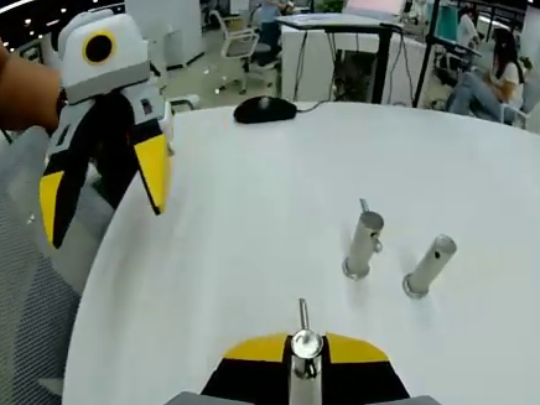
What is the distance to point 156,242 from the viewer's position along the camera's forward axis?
0.261m

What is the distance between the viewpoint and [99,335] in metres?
0.183

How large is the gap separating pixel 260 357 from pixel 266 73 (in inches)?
133.56

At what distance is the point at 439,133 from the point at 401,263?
0.336m

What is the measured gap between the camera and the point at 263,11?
255.8 centimetres

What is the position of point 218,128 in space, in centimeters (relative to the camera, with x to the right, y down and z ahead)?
(-9.1, -13.0, 44.0)

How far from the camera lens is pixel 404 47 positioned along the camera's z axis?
1.448m

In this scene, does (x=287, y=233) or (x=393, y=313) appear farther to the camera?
(x=287, y=233)

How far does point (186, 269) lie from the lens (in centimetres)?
23.5

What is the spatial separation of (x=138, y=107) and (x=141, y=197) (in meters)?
0.179

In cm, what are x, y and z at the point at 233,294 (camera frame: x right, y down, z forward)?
(-3.3, 7.8, 21.4)

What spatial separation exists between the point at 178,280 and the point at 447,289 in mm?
253

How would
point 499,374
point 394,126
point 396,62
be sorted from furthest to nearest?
point 396,62
point 394,126
point 499,374

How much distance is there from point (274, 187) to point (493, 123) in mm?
631

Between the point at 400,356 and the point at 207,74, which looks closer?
the point at 400,356

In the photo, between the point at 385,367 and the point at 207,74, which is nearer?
the point at 385,367

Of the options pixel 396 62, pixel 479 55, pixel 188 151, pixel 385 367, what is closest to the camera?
pixel 385 367

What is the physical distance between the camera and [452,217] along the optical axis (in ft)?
0.851

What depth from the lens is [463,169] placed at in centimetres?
33.0

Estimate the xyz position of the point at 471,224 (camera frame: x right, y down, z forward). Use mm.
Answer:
(242, 23, 249)

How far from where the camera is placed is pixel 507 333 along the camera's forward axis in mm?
145

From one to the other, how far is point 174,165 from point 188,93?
2783mm

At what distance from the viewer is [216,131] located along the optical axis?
43.0 centimetres
